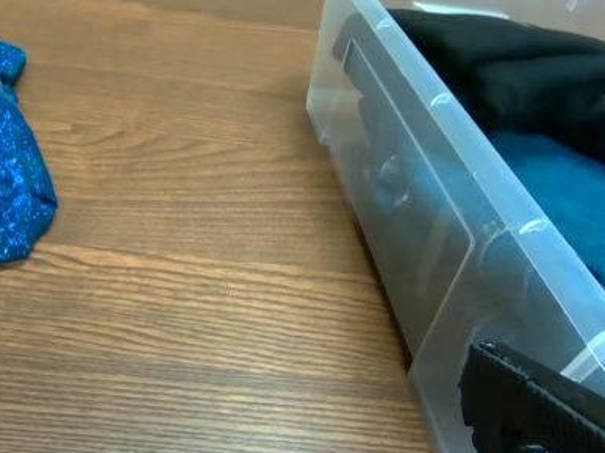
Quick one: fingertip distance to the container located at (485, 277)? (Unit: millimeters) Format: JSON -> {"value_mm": 151}
